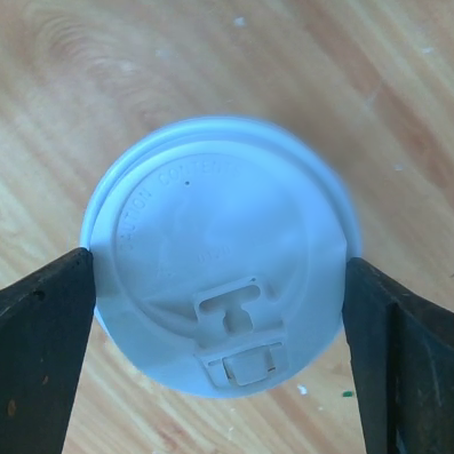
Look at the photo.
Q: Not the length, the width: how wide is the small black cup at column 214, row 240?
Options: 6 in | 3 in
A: 3 in
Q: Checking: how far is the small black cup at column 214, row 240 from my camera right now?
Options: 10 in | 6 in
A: 6 in
